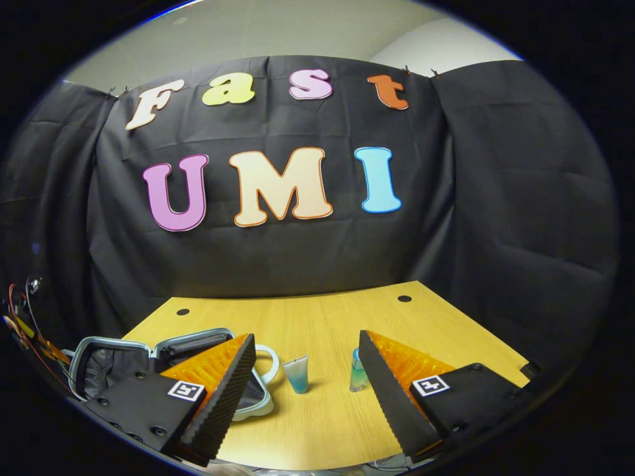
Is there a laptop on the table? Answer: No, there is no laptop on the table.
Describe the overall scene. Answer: A two-fingered gripper with black and orange jaws reaches over a light wooden table, where a few small items and an open case sit. Behind the table hangs a black curtain decorated with large colourful letters.
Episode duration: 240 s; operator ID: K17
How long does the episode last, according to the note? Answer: 240 s
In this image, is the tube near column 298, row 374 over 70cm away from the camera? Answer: no
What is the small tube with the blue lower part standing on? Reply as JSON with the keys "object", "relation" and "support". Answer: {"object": "small tube", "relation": "on", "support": "wooden table"}
